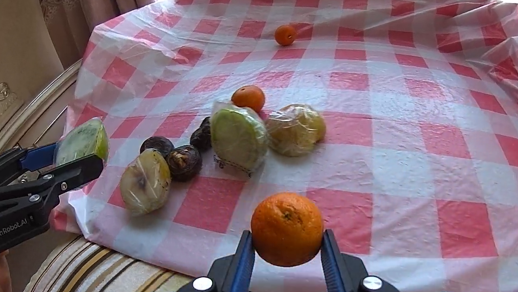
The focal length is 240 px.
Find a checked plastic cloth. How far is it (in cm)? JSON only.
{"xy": [455, 102], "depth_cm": 26.9}
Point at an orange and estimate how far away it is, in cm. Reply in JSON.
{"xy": [286, 224], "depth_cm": 10.8}
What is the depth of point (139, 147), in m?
0.288
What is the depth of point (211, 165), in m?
0.243
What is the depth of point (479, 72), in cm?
33.1
